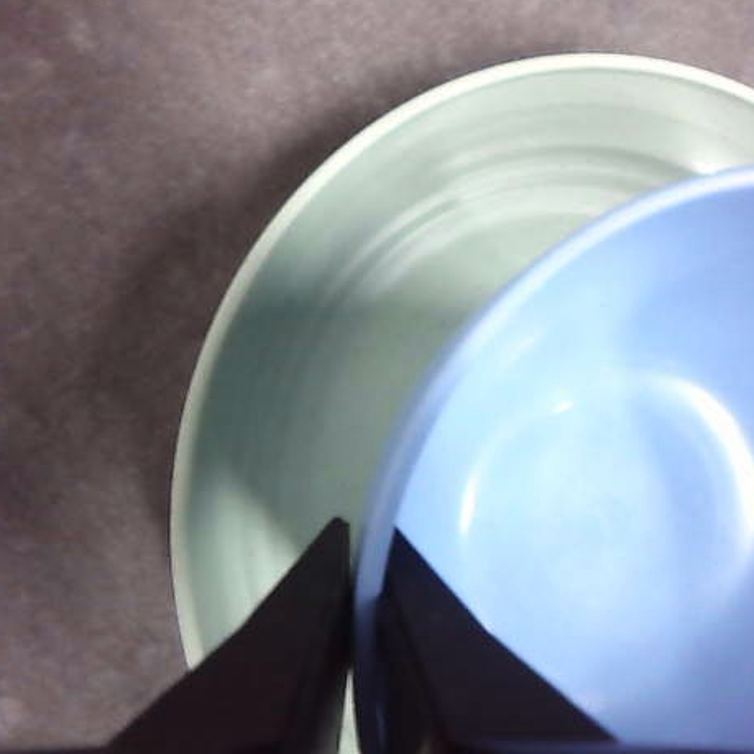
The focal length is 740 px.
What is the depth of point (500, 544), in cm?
15.8
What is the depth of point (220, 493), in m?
0.146
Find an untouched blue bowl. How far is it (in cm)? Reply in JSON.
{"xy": [633, 462], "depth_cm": 16.3}
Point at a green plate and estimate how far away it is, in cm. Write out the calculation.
Pixel: (487, 170)
Edge pixels: (174, 474), (714, 76)
Size in the image = √((714 - 174)² + (474 - 76)²) = 671 px
True size ≈ 14.5 cm
Distance from the camera = focal length × true size / size in the image = 740 × 14.5 / 671 = 16.0 cm
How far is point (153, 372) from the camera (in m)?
0.166
